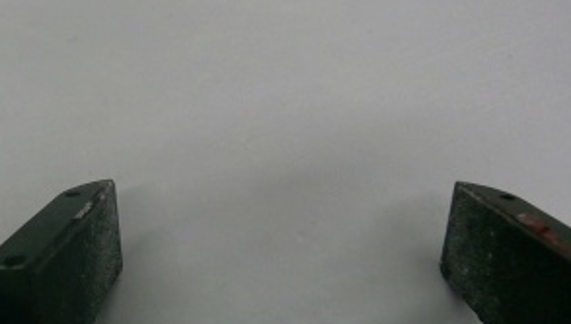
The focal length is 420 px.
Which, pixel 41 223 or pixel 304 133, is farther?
pixel 304 133

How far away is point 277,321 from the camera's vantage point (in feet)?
0.332

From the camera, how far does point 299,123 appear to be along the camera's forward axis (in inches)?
5.09

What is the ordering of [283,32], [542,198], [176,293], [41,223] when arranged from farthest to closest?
1. [283,32]
2. [542,198]
3. [176,293]
4. [41,223]

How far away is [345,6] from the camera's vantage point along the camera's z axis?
0.157 m

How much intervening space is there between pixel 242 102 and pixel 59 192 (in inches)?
2.35

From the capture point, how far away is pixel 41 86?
12.9 cm

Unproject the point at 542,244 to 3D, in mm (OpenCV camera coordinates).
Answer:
(40, 13, 70)

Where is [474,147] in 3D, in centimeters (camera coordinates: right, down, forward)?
(5.5, -0.4, 13.0)

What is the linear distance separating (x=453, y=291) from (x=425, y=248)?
12mm

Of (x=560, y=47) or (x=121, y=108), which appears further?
(x=560, y=47)

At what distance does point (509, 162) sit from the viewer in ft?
0.420

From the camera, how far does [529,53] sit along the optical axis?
151mm

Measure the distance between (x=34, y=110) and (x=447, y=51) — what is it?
0.135 m

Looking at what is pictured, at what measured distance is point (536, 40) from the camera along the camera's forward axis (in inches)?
6.09

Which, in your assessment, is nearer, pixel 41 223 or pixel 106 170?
pixel 41 223

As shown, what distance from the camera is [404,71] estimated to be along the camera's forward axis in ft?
0.469

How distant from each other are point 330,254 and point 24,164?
3.55 inches

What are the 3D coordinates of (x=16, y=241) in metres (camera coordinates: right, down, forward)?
(-0.043, 0.013, 0.063)

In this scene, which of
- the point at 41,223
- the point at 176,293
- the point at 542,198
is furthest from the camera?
the point at 542,198

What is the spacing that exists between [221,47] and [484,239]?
9.9 centimetres

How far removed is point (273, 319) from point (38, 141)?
0.086m

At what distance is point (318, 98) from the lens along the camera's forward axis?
135 millimetres
